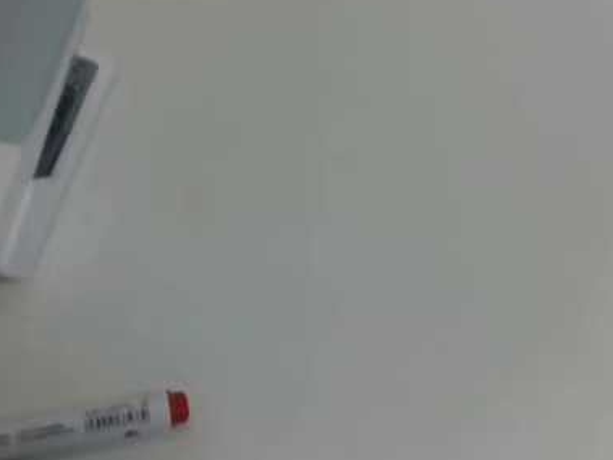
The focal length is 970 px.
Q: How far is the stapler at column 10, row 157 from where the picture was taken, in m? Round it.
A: Depth: 0.41 meters.
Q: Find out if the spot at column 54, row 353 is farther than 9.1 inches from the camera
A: Yes
